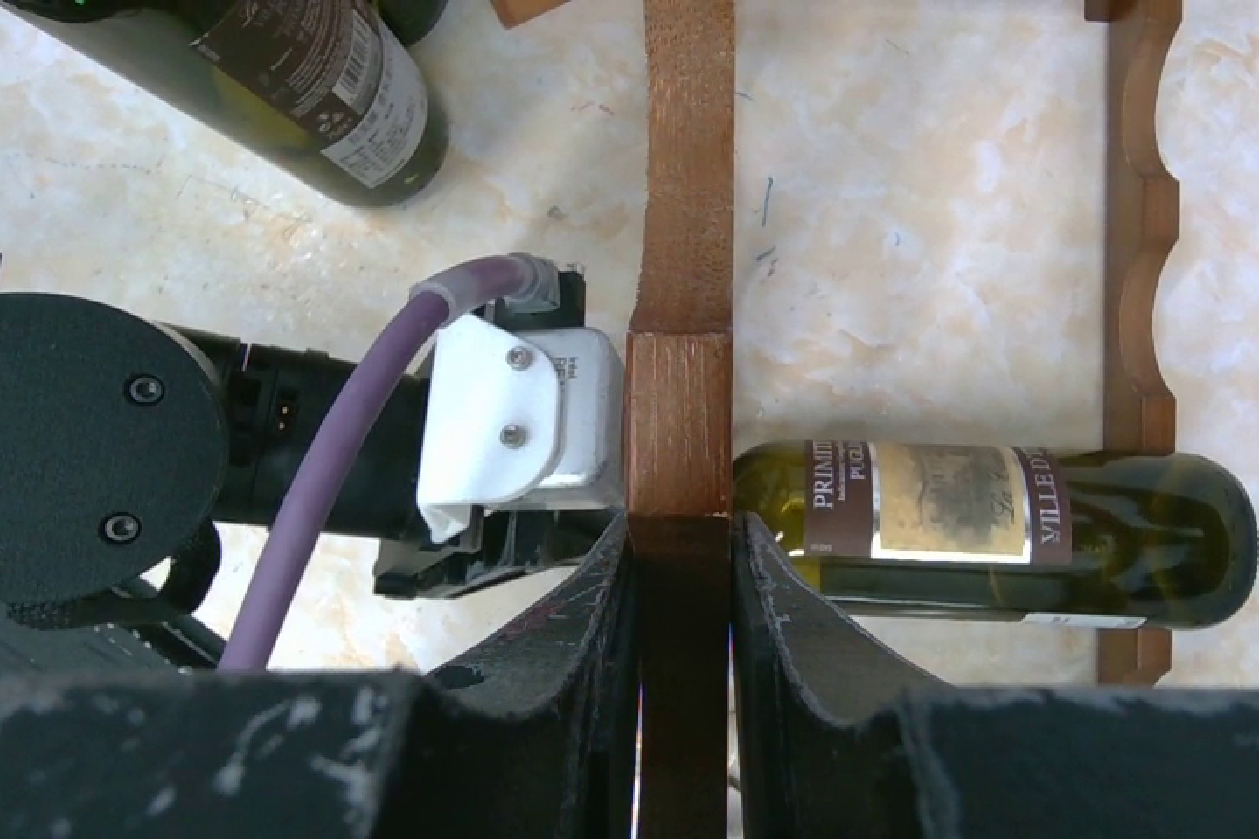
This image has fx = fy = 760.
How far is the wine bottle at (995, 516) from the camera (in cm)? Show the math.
Physical size ≈ 6.7 cm
Opposite edges: (991, 618), (999, 449)
Size in the image = √((999 − 991)² + (618 − 449)²) = 169 px
Distance = focal length × physical size / size in the image = 760 × 6.7 / 169 = 30.1 cm
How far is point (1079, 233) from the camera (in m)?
0.373
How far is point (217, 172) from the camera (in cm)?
36.5
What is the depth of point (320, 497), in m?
0.138
